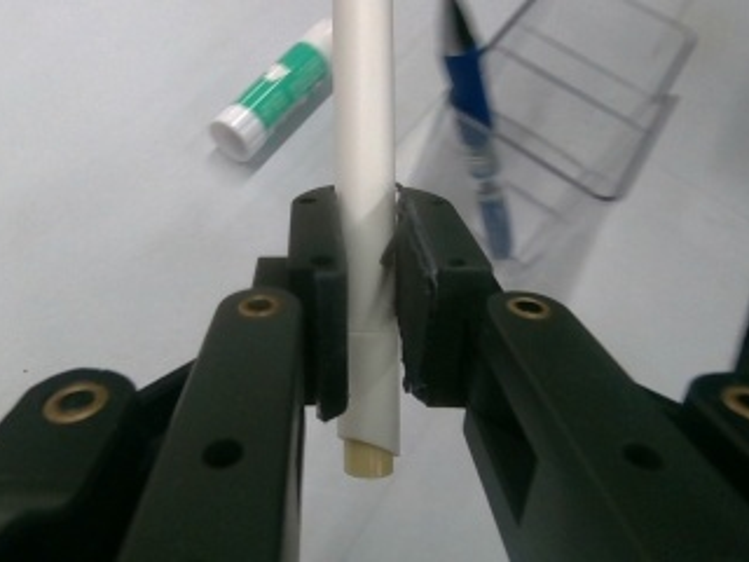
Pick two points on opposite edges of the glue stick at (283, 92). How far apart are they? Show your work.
True span ≈ 2.2 cm
Opposite edges: (264, 73), (295, 105)
Span in the image = √((295 − 264)² + (105 − 73)²) = 45 px
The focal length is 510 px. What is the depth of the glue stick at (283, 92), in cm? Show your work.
Depth = focal length × true span / span in the image = 510 × 2.2 / 45 = 24.9 cm
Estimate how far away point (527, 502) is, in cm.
6.3
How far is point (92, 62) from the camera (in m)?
0.277
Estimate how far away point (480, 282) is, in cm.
7.9
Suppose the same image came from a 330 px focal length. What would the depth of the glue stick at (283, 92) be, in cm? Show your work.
Depth = focal length × true span / span in the image = 330 × 2.2 / 45 = 16.1 cm
